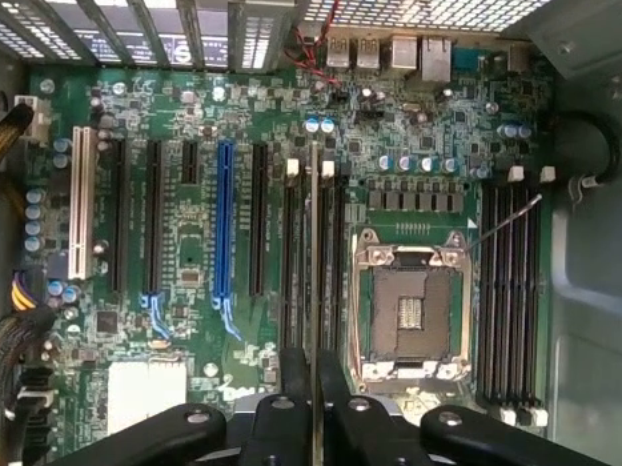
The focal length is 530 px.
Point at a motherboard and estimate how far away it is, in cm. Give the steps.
Position in the image: (224, 219)
Endpoints: (23, 263), (540, 239)
Size in the image = sqrt((540 - 23)^2 + (263 - 239)^2) = 518 px
Physical size: about 31.4 cm
Depth = focal length * physical size / size in the image = 530 * 31.4 / 518 = 32.1 cm
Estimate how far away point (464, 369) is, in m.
0.323
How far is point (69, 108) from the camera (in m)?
0.308
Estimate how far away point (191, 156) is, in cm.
30.5
